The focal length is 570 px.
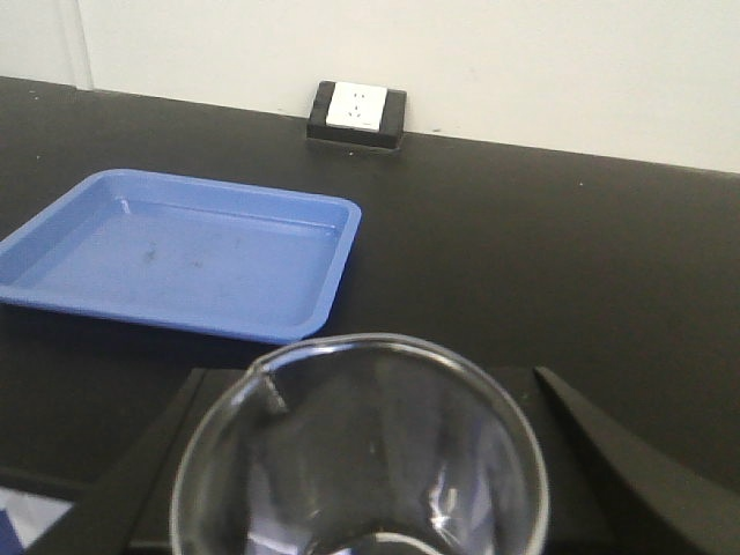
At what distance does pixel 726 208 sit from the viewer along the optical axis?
2.633 ft

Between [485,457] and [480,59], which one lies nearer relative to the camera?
[485,457]

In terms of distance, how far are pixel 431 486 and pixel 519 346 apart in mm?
435

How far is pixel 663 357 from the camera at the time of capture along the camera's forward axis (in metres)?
0.525

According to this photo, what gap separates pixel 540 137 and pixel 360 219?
1.469ft

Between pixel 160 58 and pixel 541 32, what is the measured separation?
0.632 meters

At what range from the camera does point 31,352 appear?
0.476 meters

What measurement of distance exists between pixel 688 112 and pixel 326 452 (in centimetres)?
95.8

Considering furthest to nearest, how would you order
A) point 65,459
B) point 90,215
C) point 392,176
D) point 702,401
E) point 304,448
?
point 392,176
point 90,215
point 702,401
point 65,459
point 304,448

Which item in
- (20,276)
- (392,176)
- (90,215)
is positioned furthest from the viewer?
(392,176)

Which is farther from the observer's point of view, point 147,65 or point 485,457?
point 147,65

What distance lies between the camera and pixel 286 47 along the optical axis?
0.945 metres

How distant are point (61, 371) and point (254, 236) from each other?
0.826 feet

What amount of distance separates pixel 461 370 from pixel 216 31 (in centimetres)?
97.2

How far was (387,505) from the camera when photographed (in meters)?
0.114

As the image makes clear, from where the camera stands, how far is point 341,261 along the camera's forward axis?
0.565 metres

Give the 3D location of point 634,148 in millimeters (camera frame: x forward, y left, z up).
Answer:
(929, -428, 176)

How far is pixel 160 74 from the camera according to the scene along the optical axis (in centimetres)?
101.0

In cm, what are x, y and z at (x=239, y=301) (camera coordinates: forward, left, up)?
(55.0, 12.3, -4.2)

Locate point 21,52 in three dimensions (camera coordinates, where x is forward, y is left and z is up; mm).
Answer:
(1037, 623, 369)

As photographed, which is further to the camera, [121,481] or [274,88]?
[274,88]

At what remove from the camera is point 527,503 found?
0.278ft

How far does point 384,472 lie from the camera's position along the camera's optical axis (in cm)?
11.4
